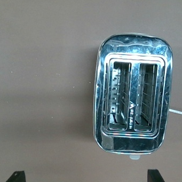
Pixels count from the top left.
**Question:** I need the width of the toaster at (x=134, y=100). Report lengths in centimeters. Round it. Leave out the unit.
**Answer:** 15

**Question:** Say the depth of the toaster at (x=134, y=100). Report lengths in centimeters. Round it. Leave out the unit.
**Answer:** 42

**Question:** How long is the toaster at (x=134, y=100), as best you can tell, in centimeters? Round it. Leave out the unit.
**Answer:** 25

